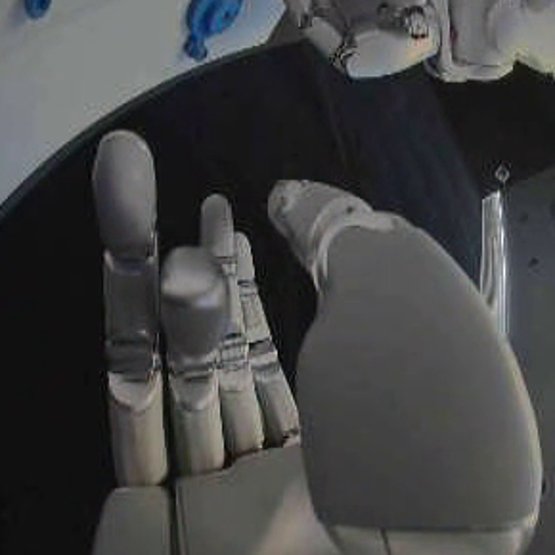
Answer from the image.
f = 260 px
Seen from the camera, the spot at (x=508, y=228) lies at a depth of 2.024 meters.
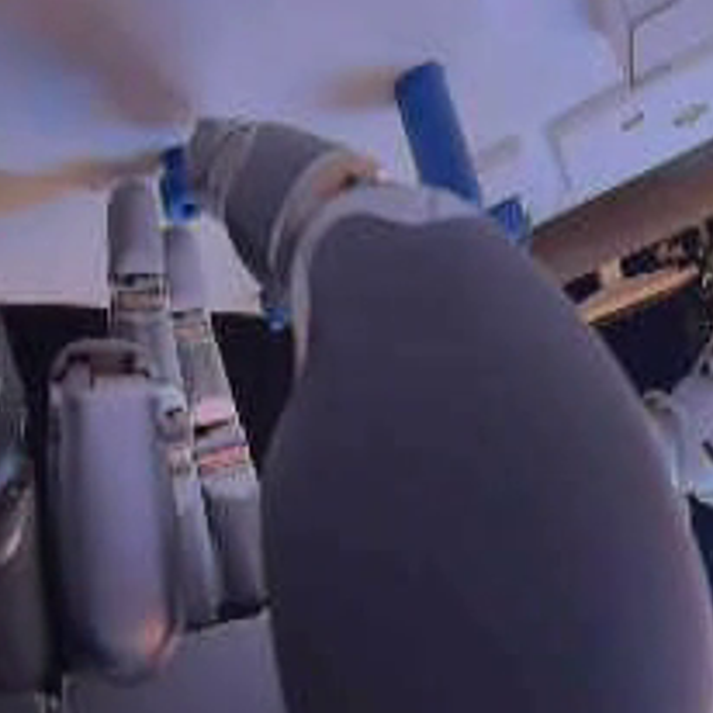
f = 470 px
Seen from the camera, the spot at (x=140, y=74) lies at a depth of 0.098 meters.
